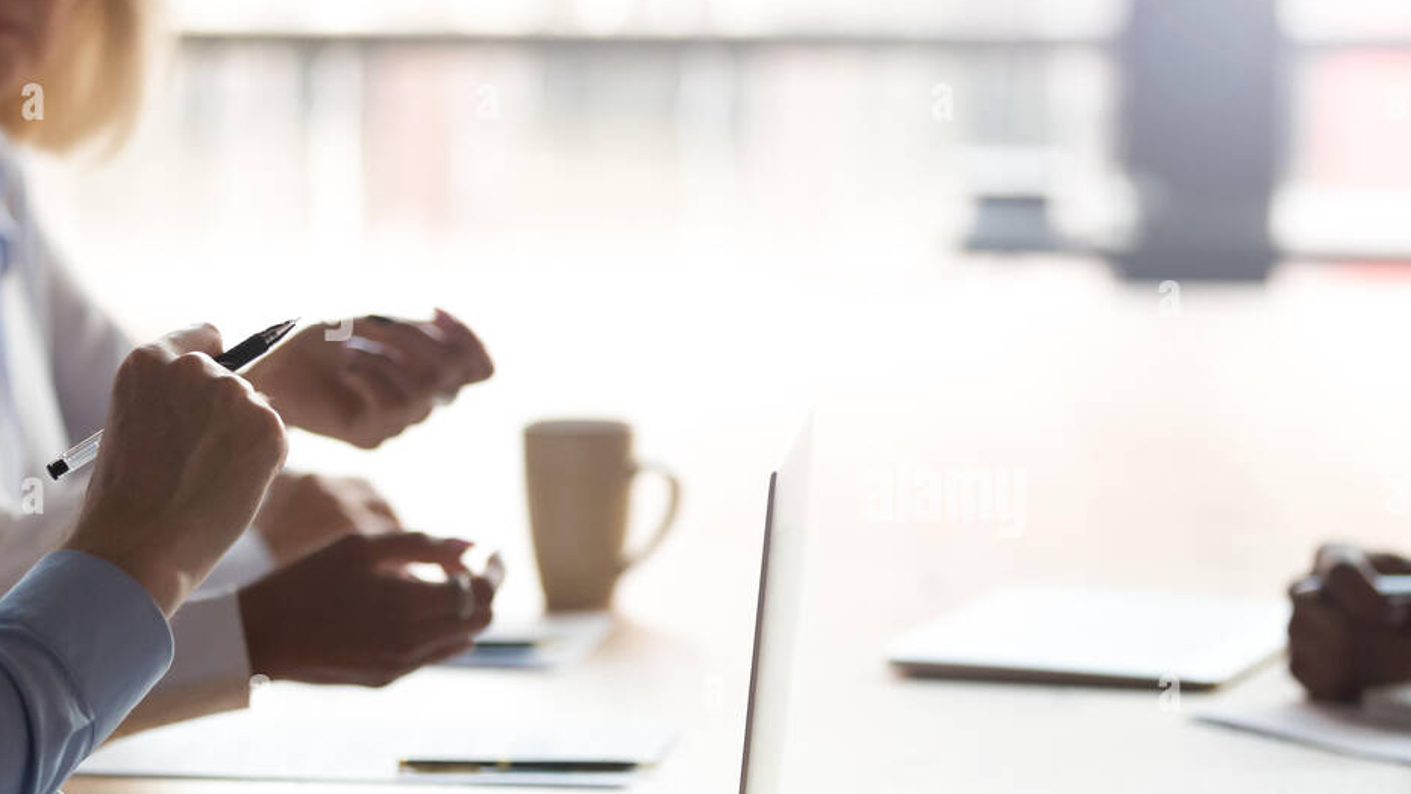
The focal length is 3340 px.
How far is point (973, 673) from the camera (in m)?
1.931
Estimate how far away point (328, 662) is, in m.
1.766
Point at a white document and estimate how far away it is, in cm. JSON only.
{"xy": [379, 743], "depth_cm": 173.3}
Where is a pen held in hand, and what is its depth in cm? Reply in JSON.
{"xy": [223, 359], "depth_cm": 142.4}
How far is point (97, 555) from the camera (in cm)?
134.7
